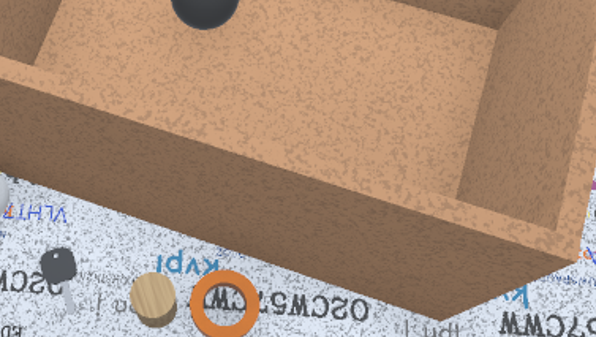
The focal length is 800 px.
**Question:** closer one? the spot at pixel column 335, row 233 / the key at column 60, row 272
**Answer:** The nearer one is the spot at pixel column 335, row 233.

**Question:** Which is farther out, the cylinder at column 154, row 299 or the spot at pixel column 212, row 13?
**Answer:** The spot at pixel column 212, row 13 sits farther back.

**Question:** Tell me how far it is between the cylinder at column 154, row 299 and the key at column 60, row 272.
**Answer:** That's roughly 9.8 cm.

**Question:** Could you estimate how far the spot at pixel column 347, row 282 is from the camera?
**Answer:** About 59.5 cm from the camera.

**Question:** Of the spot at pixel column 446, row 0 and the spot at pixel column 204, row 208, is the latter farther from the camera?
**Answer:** No

